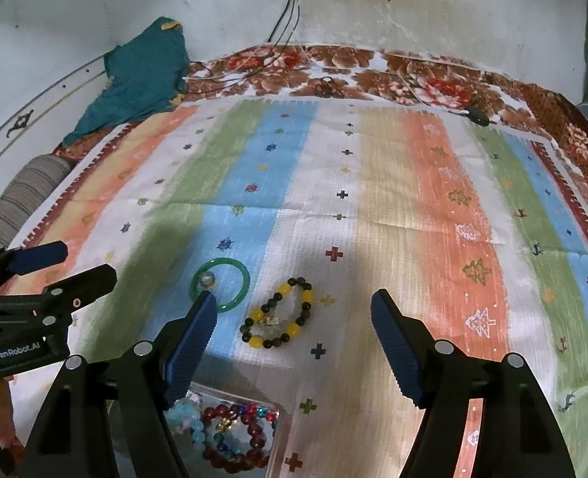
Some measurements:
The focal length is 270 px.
Between the surface at [350, 183] and the surface at [272, 346], the one that lies farther from the camera is the surface at [350, 183].
The range from the camera to the surface at [250, 76] is 728 millimeters.
Checking the surface at [341, 170] against the surface at [266, 366], the farther from the camera turns out to be the surface at [341, 170].
From the surface at [350, 183] to the surface at [266, 366] it is 284 millimeters.
For the surface at [176, 382] versus the surface at [413, 159], closer to the camera is the surface at [176, 382].
